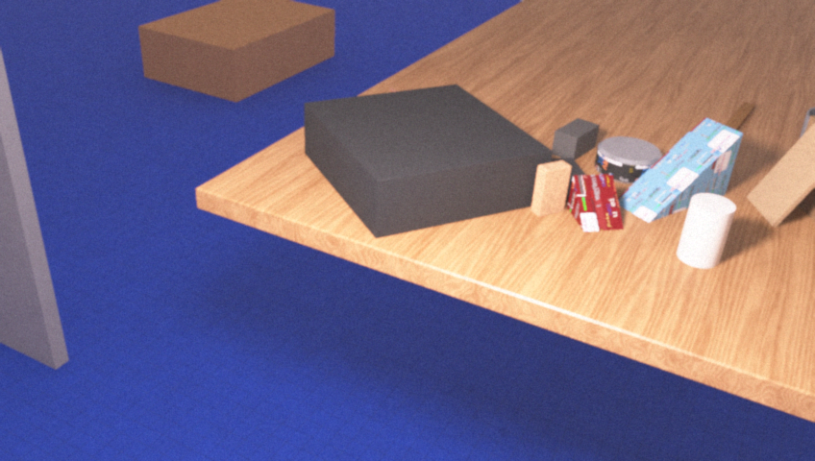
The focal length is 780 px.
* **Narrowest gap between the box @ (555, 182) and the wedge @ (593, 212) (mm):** 8 mm
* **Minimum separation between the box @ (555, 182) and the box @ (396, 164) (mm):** 8 mm
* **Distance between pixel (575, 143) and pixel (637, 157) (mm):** 88 mm
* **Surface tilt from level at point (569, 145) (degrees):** 90 deg
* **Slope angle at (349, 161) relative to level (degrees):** 90 deg
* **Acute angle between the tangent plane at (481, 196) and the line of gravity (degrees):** 0 deg
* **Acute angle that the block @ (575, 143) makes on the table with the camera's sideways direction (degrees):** 51 deg
